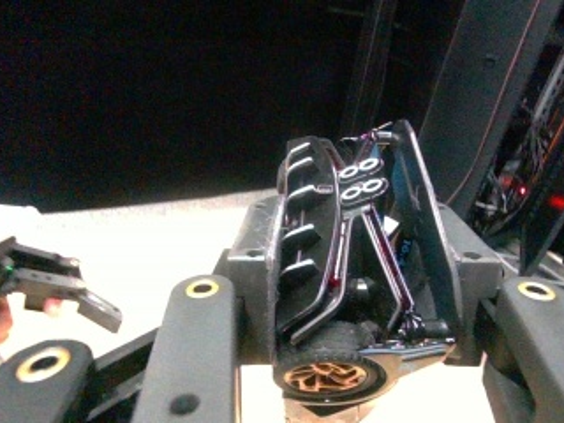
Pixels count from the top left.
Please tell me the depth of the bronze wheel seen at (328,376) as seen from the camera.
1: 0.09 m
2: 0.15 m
1: 0.09 m
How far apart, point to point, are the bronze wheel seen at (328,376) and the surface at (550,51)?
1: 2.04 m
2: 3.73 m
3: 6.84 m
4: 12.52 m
1: 2.04 m
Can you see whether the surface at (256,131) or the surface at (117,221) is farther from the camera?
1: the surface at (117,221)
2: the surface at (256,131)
2: the surface at (256,131)
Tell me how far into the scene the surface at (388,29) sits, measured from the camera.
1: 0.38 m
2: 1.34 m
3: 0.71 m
2: 1.34 m
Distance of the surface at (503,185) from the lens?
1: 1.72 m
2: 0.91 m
1: 1.72 m
